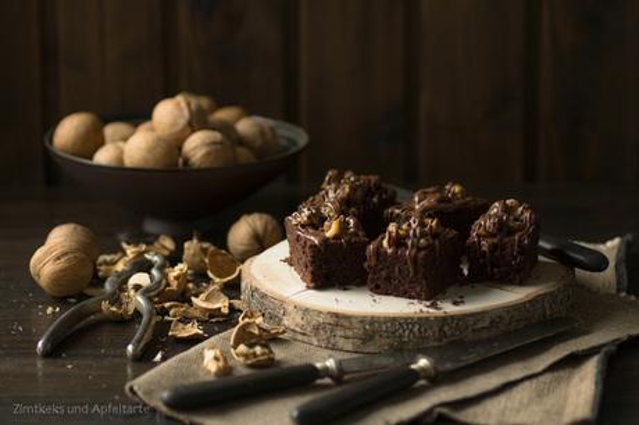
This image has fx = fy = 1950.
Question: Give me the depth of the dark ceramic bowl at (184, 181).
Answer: 1.36 meters

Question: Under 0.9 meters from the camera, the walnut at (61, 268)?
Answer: no

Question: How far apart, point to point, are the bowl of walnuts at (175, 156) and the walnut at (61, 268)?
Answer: 0.16 meters

